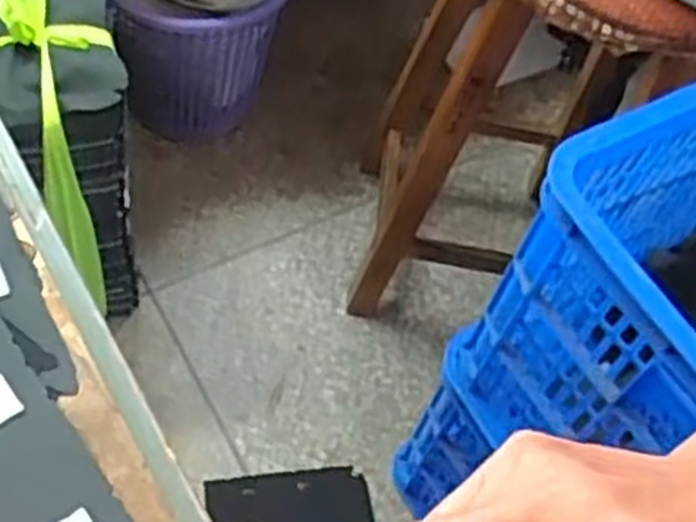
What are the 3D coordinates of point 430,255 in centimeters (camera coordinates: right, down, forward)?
(10.2, -0.7, 125.8)

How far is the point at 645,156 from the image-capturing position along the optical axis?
80.1cm

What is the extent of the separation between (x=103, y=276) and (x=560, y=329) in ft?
2.072

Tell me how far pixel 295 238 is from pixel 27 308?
3.269 feet

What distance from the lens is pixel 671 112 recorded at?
744mm

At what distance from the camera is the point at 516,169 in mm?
1528

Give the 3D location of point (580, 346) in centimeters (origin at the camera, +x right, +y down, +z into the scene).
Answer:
(17.3, 6.5, 76.3)

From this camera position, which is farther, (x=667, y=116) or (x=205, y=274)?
(x=205, y=274)

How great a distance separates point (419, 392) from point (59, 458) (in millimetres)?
961

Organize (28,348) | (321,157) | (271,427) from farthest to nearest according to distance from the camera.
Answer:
(321,157)
(271,427)
(28,348)

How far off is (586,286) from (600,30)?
0.244 metres

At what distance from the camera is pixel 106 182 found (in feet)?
3.437

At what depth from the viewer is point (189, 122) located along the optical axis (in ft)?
4.836

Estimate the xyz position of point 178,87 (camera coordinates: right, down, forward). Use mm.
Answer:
(-252, -259, 1405)

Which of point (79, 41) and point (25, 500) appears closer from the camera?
point (25, 500)

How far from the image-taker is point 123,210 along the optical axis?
3.747 feet

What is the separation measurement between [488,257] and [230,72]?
17.61 inches

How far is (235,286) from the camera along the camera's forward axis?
1.354 meters

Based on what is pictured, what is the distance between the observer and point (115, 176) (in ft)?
3.431

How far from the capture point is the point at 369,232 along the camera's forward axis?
1.428 metres

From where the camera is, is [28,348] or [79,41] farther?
[79,41]

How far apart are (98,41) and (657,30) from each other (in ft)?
1.805

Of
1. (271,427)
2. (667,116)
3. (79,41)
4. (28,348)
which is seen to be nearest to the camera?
(28,348)
